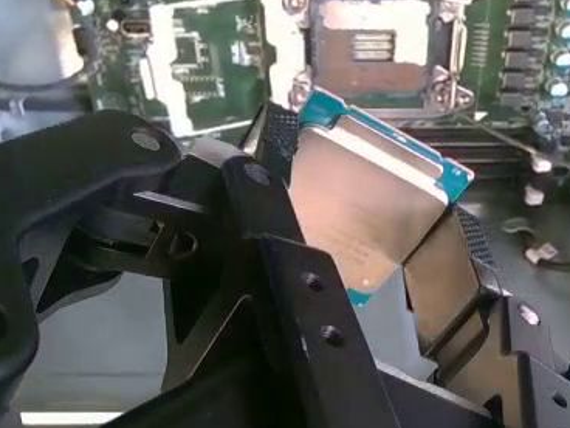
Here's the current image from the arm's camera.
depth at the spot at pixel (113,95) (cm) = 32
farthest of the spot at pixel (180,413) and the spot at pixel (535,72) = spot at pixel (535,72)
farther object (the spot at pixel (107,193) | the spot at pixel (138,312)) = spot at pixel (138,312)
spatial distance the spot at pixel (146,177) to the spot at pixel (282,267) (cm) = 3
the spot at pixel (282,267) camera depth (cm) = 9
the spot at pixel (146,177) range from camera (cm) = 10
